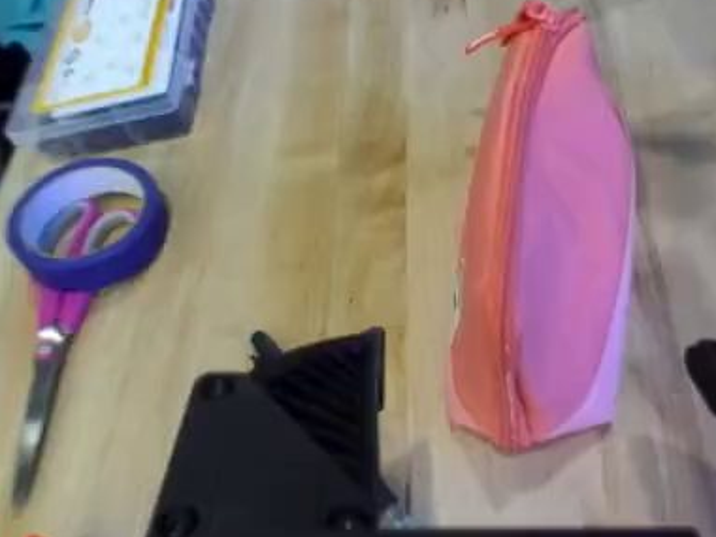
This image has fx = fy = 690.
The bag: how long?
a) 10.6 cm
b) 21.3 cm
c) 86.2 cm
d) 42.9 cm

b

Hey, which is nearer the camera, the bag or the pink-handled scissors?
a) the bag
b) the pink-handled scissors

a

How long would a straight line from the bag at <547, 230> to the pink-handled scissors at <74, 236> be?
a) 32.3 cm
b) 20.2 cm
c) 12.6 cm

a

